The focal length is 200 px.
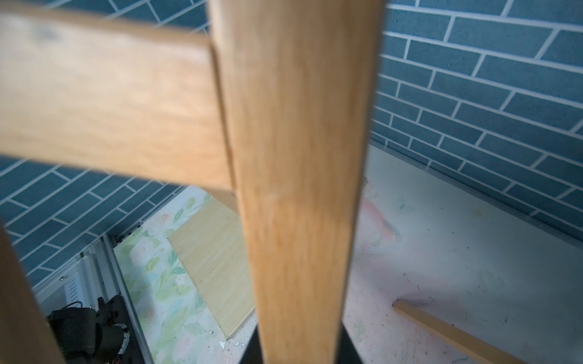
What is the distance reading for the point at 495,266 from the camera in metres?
0.397

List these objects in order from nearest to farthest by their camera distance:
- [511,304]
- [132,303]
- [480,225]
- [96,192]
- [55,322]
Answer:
1. [55,322]
2. [511,304]
3. [480,225]
4. [132,303]
5. [96,192]

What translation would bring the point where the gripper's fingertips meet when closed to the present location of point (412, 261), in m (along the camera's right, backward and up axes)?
(0.247, -0.334, -0.091)

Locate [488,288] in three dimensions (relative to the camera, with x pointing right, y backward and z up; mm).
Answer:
(363, -381, -174)

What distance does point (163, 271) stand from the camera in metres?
0.520

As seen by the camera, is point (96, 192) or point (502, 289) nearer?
point (502, 289)

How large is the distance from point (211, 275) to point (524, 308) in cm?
60.9

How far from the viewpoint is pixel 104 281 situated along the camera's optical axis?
1.744ft

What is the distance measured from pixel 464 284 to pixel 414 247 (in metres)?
0.099

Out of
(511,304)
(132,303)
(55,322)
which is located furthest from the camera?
(132,303)

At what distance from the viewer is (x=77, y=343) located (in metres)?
0.338

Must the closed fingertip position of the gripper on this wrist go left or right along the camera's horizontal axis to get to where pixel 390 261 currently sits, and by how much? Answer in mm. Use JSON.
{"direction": "right", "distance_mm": 203}

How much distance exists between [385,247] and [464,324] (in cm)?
17.0

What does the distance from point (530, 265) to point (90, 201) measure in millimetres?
1009

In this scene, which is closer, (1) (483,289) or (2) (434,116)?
(1) (483,289)

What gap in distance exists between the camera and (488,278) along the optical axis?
390 millimetres

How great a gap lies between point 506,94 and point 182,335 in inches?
29.75

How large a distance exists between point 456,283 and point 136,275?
0.737 m

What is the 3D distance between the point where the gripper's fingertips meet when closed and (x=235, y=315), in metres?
0.399

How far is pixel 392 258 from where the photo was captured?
0.439 m

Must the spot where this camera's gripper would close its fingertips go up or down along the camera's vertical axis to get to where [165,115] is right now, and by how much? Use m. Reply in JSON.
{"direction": "up", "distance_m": 0.064}

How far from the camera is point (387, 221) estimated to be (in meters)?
0.483

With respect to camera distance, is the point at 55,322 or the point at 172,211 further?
the point at 172,211

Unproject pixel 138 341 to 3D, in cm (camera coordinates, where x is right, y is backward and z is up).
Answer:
(-33.8, -44.1, -30.8)

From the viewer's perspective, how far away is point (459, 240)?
0.433 m

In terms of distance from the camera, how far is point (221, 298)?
0.444 meters

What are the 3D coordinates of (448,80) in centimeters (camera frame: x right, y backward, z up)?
(30.9, -41.0, 20.2)
